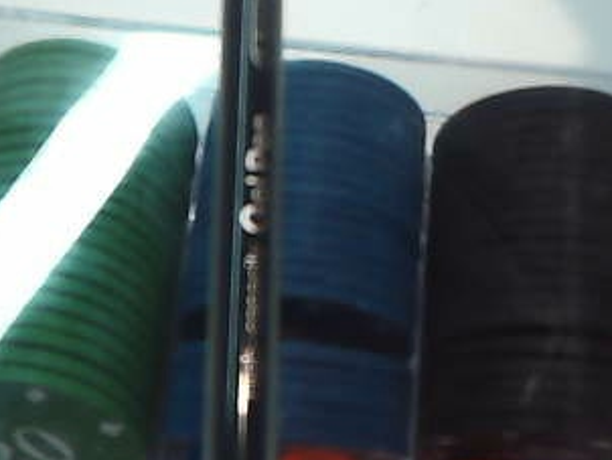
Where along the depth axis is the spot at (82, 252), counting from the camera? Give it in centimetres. 13.5
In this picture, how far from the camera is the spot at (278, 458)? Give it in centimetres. 13.3
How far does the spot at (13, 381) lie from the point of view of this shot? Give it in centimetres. 12.6
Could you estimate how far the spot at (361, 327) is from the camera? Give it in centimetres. 13.3
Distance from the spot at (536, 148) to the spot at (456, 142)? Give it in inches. 0.5
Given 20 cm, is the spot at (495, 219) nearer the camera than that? Yes
